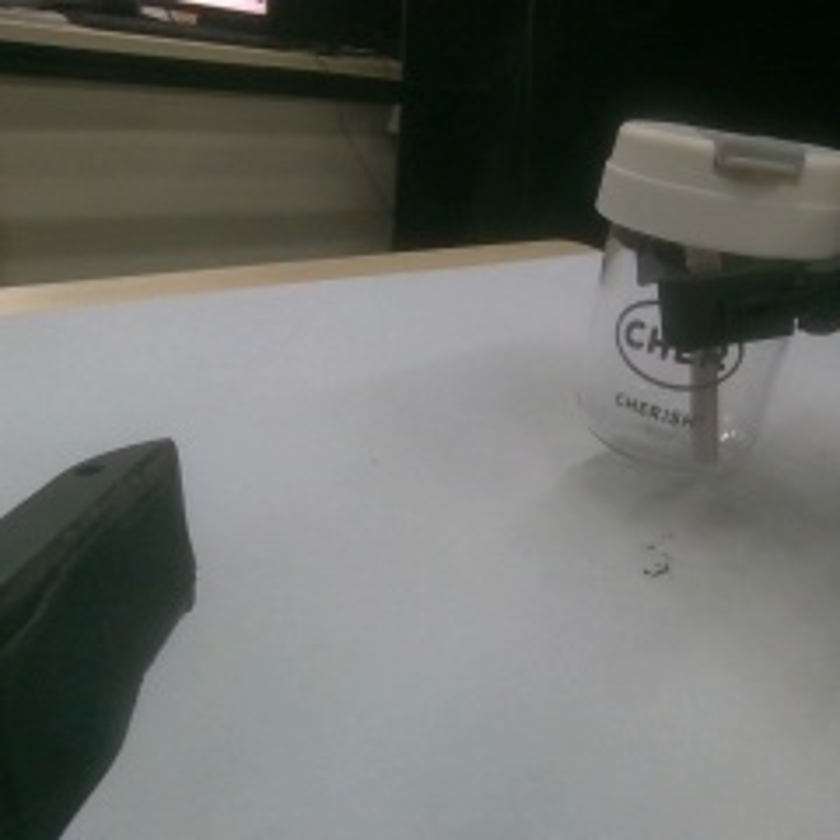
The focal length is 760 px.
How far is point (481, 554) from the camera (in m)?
0.258
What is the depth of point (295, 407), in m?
0.332
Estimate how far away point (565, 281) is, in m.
0.572
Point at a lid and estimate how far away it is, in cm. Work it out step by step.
Position in the image: (736, 194)
Endpoints: (719, 251), (736, 133)
Apparent size = sqrt((736 - 719)^2 + (251 - 133)^2) = 119 px
Physical size: about 3.5 cm
Distance = focal length * physical size / apparent size = 760 * 3.5 / 119 = 22.4 cm
